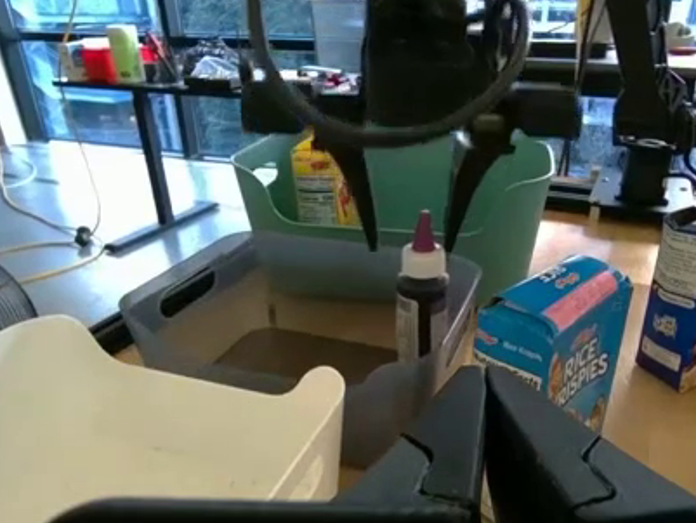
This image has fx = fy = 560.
Looking down the gripper's axis, how far ahead of the tips is the grey bin at pixel (283, 313) in millimetres? No need to be exact. Don't use digits. Three hundred twenty-six millimetres.
The grey bin at pixel (283, 313), relative to the gripper: left side or right side? Left.
